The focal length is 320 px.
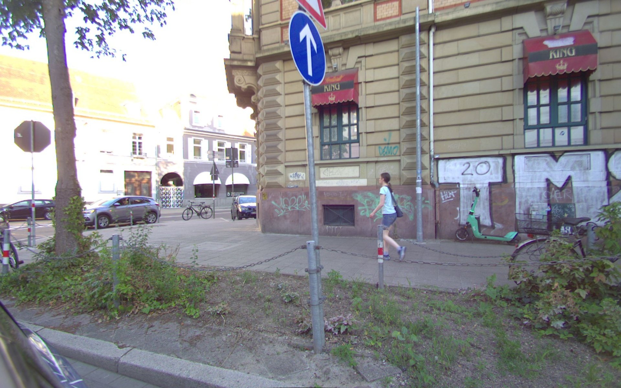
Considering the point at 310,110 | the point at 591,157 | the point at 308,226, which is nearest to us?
the point at 310,110

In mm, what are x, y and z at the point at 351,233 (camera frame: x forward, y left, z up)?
(8323, -1191, -1011)

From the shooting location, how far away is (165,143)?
33205 mm

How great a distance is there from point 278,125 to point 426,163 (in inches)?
162

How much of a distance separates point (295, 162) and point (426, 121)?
3594 millimetres

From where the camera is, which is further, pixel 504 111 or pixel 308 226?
pixel 308 226

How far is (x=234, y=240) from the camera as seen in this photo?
337 inches

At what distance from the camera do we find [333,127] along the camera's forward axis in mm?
8775

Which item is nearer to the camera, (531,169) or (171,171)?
(531,169)

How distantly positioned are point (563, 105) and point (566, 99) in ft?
0.43

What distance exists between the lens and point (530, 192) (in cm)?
690

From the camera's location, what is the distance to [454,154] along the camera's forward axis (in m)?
7.50

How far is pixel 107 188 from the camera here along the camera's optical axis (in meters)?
29.7

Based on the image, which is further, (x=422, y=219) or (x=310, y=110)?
(x=422, y=219)

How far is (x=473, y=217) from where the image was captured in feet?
23.0

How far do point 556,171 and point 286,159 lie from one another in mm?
6357

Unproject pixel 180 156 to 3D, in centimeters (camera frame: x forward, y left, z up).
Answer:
(3432, 1326, 382)

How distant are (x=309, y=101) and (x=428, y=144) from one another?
5751 millimetres

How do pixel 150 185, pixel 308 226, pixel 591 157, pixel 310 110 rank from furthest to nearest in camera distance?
1. pixel 150 185
2. pixel 308 226
3. pixel 591 157
4. pixel 310 110

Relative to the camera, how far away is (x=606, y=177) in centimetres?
641

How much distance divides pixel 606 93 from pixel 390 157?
437 cm

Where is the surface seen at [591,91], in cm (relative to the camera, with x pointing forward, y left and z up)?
(661, -584, 201)

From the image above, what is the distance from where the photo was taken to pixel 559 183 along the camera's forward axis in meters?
6.70
